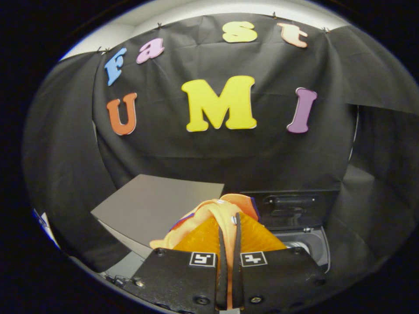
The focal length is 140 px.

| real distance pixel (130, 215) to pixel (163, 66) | 83 cm |
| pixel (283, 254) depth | 5 cm |
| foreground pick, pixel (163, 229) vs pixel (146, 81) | Pixel (163, 229) |
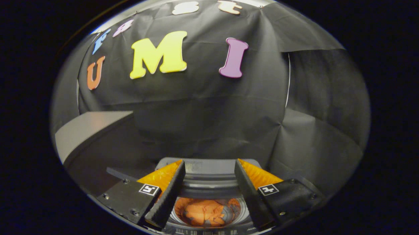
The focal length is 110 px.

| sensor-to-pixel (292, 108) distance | 50 cm |
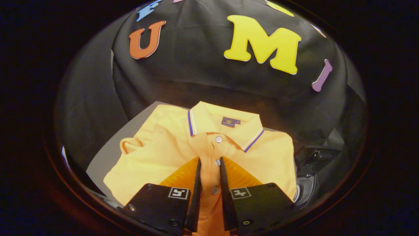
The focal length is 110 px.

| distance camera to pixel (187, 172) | 10 cm |
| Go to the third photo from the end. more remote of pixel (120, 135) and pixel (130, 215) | Pixel (120, 135) |
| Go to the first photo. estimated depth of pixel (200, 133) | 73 cm |
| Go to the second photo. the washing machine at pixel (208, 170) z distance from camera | 31 cm |
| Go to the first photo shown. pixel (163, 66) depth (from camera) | 60 cm |
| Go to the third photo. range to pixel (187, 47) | 37 cm |
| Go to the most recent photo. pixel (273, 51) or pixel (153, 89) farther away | Pixel (153, 89) |
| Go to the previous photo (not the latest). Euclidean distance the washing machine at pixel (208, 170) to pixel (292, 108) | 59 cm |
